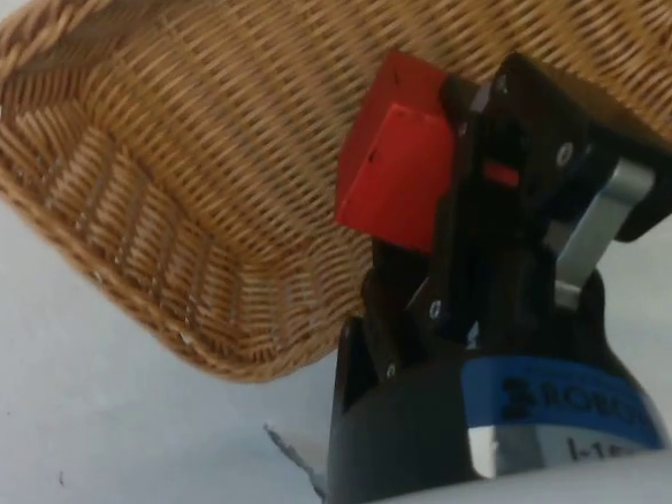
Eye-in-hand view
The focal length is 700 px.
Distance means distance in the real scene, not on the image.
distance between point (115,372) and point (174,331)	4.8 inches
viewer distance to point (90,89)	12.4 inches
closer: point (298,68) or point (115,372)	Point (298,68)
range point (482,79) to point (76,160)	7.3 inches
dist point (298,68) to point (90,89)	3.6 inches
point (76,160) depth	12.2 inches
depth reading for point (174,331)	13.2 inches
